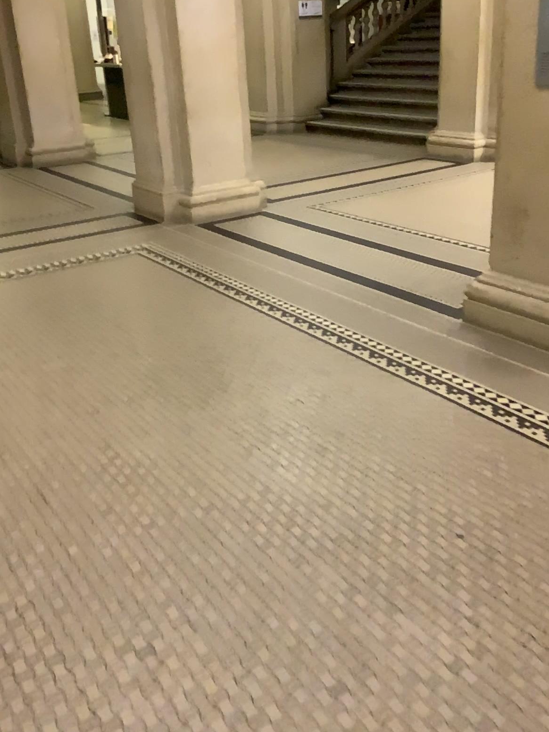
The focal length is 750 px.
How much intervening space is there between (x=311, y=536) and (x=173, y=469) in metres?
0.64

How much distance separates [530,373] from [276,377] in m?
1.13

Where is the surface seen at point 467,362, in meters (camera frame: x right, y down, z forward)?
(0.89, -0.01, 3.45)

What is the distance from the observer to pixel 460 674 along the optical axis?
1.84 m

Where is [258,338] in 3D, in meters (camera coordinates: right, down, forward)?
(-0.08, -0.14, 3.85)

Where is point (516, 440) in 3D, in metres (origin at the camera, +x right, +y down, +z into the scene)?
(0.90, 0.28, 2.79)

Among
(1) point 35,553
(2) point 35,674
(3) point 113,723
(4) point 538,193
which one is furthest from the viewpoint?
(4) point 538,193

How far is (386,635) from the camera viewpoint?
1.97m

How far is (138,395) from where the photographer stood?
131 inches

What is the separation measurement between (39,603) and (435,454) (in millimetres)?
1416

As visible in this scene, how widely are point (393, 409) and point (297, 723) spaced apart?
1.55 metres

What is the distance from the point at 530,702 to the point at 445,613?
32 cm

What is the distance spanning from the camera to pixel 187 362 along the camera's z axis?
362 cm

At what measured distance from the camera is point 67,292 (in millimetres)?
4662

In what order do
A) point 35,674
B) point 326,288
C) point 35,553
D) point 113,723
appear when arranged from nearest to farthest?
point 113,723 → point 35,674 → point 35,553 → point 326,288

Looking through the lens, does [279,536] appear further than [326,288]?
No

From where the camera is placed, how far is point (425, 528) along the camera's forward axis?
236 centimetres

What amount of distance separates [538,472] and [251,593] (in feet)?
3.60

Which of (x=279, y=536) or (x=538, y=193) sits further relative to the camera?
(x=538, y=193)

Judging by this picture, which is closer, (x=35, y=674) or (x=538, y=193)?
(x=35, y=674)

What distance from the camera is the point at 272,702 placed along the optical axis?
181cm

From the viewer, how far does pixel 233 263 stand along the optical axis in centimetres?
495

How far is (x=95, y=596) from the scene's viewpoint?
2.16 metres
